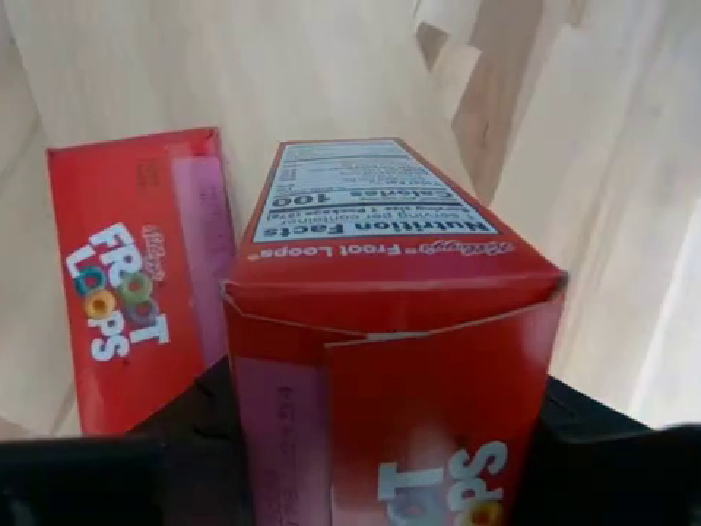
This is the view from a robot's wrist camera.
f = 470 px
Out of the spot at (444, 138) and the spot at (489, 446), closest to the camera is the spot at (489, 446).
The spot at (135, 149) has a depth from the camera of 0.104 m.
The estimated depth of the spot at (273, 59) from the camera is 0.244 m.
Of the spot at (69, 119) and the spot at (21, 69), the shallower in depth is the spot at (69, 119).
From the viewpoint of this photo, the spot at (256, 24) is 0.244 m away.
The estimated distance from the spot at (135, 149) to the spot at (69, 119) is 0.155 m.
